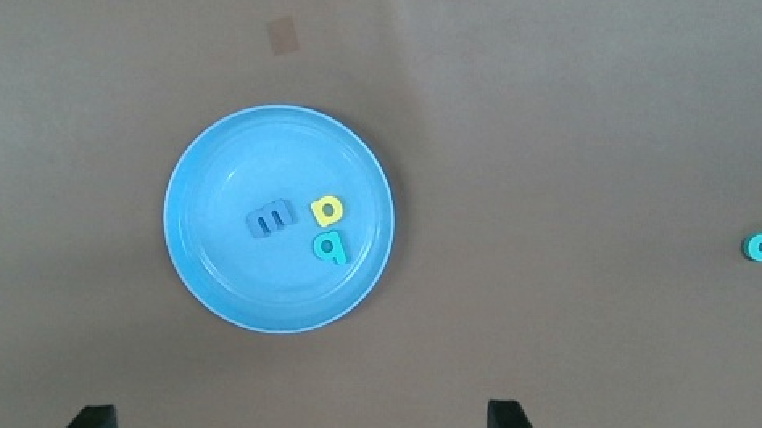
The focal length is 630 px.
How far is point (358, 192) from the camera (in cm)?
54.7
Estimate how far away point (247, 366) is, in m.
0.574
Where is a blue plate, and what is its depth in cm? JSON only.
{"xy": [281, 200], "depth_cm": 54.9}
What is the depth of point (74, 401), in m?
0.582
